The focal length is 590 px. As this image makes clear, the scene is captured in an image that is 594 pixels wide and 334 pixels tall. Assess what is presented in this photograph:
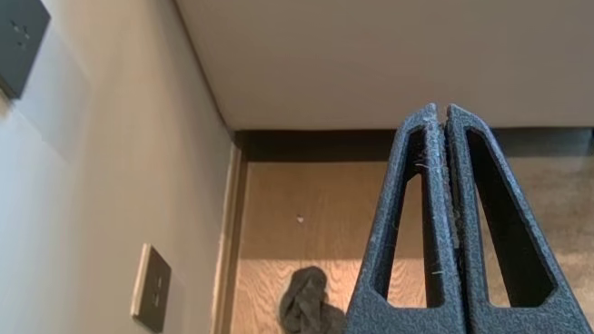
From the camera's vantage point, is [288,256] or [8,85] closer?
[8,85]

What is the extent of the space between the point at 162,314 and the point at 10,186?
35.7 centimetres

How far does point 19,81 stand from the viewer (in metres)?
0.46

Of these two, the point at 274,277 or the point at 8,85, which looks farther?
the point at 274,277

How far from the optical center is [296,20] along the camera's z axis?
2.713 feet

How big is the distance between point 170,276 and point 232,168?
1.280 feet

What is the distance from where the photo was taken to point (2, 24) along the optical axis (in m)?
0.43

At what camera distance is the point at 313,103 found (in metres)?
1.01

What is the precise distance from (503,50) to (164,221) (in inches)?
21.19

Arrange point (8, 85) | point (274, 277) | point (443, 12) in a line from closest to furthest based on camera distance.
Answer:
point (8, 85) < point (443, 12) < point (274, 277)

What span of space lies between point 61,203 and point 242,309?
0.62m

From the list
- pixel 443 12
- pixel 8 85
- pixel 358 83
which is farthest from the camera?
pixel 358 83

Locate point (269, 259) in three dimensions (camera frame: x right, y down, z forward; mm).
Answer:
(-48, 173, 1138)

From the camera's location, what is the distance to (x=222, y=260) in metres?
1.08

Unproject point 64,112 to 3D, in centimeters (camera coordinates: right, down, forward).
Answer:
(-19.3, -4.6, 53.4)

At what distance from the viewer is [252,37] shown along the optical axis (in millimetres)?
869

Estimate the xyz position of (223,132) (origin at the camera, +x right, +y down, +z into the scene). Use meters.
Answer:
(-0.129, -0.063, 1.118)

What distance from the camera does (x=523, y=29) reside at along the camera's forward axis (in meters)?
0.81

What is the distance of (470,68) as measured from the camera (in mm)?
897

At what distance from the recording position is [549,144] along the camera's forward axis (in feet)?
3.86

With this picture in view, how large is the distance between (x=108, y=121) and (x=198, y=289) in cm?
39.0

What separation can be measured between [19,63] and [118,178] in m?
0.21

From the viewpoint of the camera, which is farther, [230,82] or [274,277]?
[274,277]
